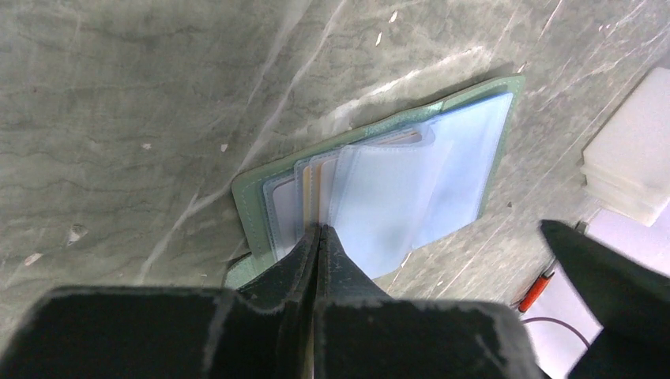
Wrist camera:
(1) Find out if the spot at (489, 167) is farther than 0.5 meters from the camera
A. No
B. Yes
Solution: A
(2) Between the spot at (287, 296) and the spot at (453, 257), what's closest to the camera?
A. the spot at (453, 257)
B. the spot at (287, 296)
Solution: B
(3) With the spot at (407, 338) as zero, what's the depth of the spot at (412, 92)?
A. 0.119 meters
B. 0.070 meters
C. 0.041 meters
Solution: A
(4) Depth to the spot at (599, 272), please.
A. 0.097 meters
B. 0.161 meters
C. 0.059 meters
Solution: B
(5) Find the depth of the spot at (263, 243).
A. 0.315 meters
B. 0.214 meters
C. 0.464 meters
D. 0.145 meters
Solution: D
